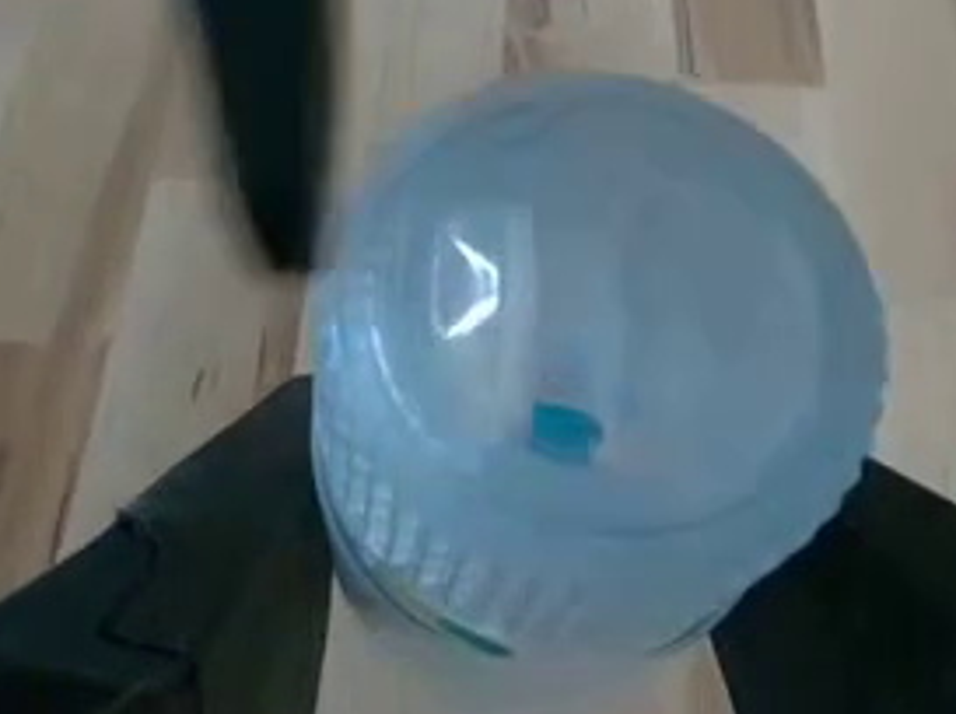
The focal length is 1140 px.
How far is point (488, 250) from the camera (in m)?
0.074
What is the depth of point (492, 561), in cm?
7.0
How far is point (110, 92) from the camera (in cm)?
30.9
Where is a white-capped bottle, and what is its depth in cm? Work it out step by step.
Location: (593, 411)
Edges: (600, 75), (600, 656)
Size in pixels = 656 - 75 = 581 px
Actual size ≈ 3.9 cm
Depth = focal length · actual size / size in pixels = 1140 · 3.9 / 581 = 7.7 cm
